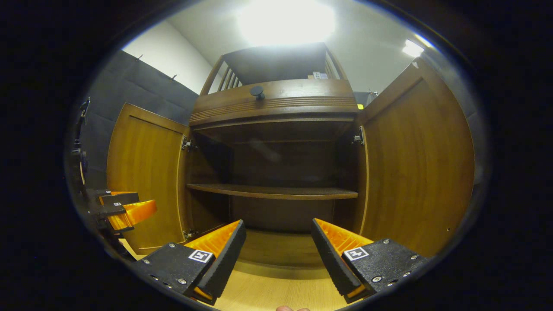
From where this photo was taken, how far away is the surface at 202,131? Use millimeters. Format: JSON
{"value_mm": 391}
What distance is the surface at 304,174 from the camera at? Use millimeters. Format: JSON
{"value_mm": 555}
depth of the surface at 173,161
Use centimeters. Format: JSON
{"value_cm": 30.2}
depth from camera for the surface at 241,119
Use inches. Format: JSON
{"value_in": 13.3}
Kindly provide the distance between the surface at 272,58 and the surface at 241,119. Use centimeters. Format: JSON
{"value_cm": 54.5}
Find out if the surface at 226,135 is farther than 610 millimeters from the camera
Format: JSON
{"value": false}
